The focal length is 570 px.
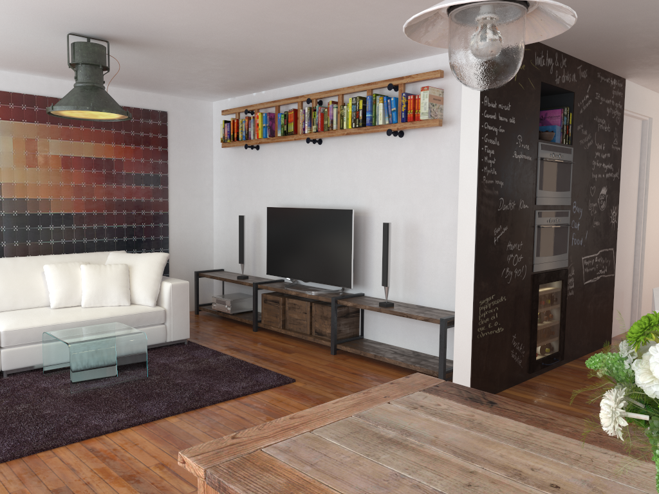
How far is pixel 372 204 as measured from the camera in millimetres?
5081

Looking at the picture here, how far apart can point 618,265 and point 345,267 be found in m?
2.86

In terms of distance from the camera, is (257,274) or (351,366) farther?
(257,274)

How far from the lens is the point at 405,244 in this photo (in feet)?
15.9

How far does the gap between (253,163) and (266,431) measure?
5048mm

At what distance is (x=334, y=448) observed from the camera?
143 centimetres

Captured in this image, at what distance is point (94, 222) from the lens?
596 cm

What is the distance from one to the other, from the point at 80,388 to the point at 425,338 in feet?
8.64

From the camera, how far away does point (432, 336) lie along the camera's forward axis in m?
4.67

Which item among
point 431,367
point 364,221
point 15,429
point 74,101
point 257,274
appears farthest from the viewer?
point 257,274

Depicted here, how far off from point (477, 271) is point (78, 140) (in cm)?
425

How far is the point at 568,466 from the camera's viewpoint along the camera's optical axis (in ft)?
4.44

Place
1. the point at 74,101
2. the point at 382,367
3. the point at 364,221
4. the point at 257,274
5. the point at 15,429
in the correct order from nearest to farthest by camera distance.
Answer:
the point at 15,429 → the point at 74,101 → the point at 382,367 → the point at 364,221 → the point at 257,274

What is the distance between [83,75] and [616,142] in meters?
4.55

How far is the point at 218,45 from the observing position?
433cm

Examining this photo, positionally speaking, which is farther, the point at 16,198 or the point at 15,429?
the point at 16,198

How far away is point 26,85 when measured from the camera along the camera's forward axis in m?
5.44

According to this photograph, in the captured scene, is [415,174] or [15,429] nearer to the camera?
[15,429]

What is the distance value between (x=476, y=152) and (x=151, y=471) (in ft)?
8.71

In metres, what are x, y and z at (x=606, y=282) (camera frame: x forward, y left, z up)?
(5.31, -2.58, -0.33)

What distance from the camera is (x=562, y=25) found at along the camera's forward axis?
128cm

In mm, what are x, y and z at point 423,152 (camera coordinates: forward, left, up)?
(4647, -768, 773)

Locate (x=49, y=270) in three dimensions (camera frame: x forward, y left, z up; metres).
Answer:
(4.82, 2.36, -0.20)
